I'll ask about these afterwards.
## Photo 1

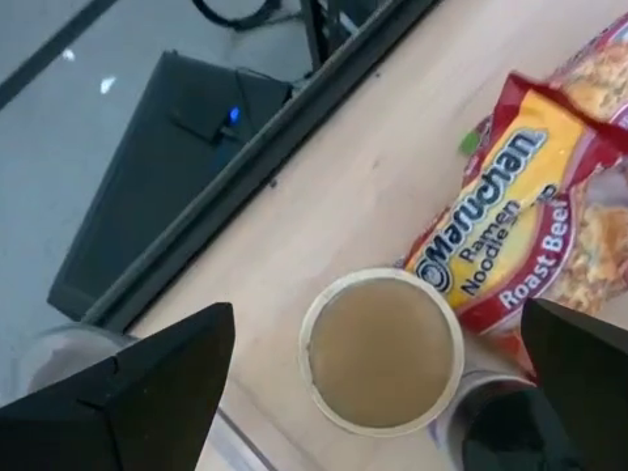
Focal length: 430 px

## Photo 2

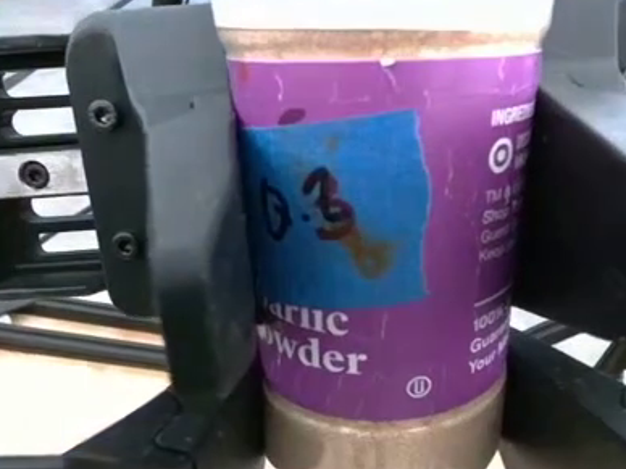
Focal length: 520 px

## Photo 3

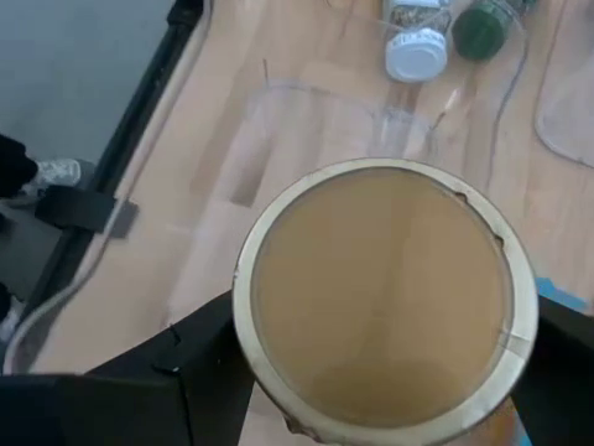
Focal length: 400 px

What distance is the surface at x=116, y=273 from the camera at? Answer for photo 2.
4.1 in
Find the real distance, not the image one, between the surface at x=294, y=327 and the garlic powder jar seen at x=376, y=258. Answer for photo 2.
0.7 in
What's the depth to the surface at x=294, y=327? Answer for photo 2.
3.0 in
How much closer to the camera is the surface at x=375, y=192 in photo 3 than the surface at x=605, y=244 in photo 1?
4.4 in
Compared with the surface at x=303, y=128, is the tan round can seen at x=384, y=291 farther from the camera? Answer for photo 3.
No
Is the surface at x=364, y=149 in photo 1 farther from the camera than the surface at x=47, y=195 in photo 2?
Yes
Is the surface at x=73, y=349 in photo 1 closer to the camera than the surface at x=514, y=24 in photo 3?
Yes
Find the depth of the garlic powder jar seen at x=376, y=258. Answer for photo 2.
2.7 in
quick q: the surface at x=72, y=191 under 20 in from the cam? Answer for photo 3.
Yes
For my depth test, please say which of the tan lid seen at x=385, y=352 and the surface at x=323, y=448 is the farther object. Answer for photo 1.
The surface at x=323, y=448
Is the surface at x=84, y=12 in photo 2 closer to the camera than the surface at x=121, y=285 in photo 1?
No
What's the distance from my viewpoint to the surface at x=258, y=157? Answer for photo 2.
2.8 in
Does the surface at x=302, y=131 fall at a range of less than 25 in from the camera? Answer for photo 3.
Yes
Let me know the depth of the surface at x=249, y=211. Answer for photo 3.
11.0 in
